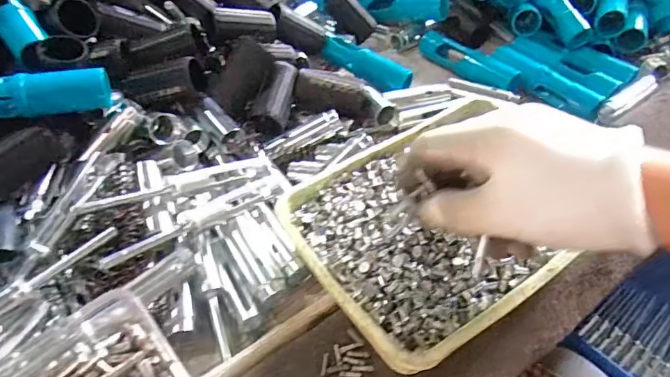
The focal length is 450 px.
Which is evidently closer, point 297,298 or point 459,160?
point 459,160

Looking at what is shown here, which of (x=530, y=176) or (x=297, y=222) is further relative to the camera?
(x=297, y=222)

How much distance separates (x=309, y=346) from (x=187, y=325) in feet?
0.268

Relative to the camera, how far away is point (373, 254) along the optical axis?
27.4 centimetres

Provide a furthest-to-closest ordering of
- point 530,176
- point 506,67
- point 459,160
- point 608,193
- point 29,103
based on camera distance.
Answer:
point 506,67 → point 29,103 → point 459,160 → point 530,176 → point 608,193

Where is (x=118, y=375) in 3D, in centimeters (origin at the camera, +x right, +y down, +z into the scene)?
(-11.3, 9.8, 23.6)

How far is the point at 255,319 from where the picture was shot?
299 mm

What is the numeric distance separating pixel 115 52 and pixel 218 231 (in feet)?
0.623

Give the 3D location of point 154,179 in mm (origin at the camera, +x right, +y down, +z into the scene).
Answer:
(-137, -7, 343)

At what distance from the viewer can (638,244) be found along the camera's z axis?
0.618 ft

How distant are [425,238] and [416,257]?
13mm

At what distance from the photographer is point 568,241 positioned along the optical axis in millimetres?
204

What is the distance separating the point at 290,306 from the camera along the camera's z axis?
12.39 inches

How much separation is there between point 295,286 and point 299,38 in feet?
0.900

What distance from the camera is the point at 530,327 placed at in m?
0.298

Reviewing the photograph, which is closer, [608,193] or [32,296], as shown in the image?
[608,193]

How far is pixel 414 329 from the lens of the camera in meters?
0.245

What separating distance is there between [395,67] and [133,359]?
35.3cm

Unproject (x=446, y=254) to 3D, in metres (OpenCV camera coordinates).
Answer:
(0.069, 0.041, 0.278)

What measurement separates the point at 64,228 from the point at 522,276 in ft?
0.960

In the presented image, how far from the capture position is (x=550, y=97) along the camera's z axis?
46.2 centimetres

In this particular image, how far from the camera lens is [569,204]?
200 mm

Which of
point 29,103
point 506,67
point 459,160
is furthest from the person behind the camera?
point 506,67
